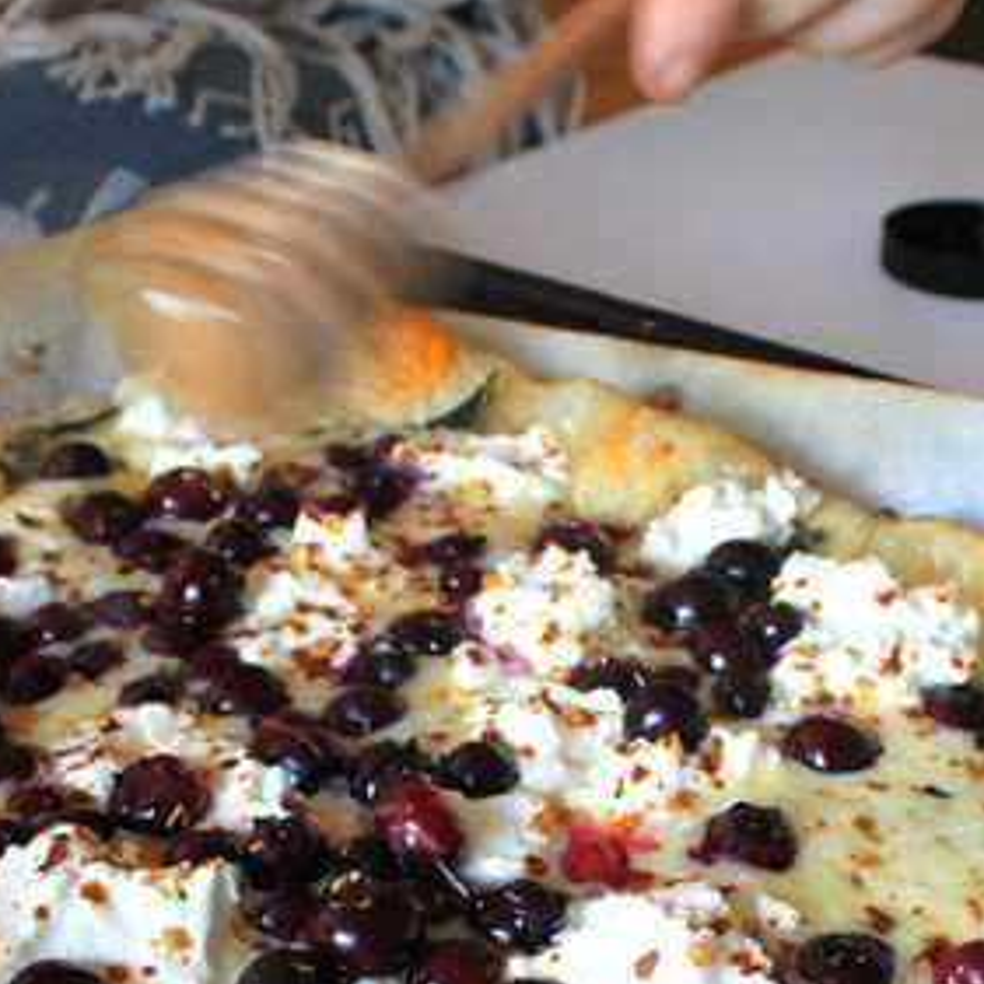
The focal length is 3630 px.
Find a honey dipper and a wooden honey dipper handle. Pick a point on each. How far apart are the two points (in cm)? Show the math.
Honey dipper: at (295, 239), depth ≈ 78.7 cm
Wooden honey dipper handle: at (516, 85), depth ≈ 78.5 cm
Gap across the image ≈ 5.8 cm
Depth gap = 78.7 − 78.5 = 0.2 cm
Straight-line distance = √(gap across the image² + depth gap²) = √(5.8² + 0.2²) = 5.8 cm
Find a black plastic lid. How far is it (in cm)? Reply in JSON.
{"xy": [971, 250], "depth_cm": 108.7}
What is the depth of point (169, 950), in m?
0.775
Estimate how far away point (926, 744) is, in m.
0.854
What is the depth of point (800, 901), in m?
0.808
